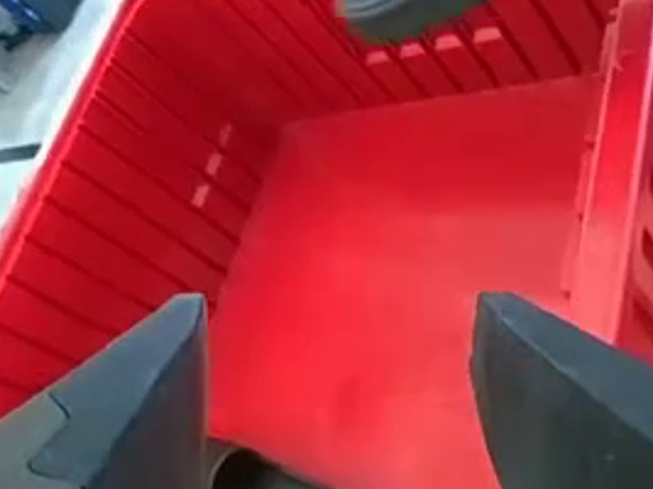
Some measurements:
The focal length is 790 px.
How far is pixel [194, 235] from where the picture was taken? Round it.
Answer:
66 cm
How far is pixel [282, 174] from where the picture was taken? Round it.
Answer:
72 cm
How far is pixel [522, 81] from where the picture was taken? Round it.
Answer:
60 cm
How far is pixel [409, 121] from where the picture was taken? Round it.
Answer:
65 cm
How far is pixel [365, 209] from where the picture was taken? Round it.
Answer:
64 cm
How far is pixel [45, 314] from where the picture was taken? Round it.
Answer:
56 cm
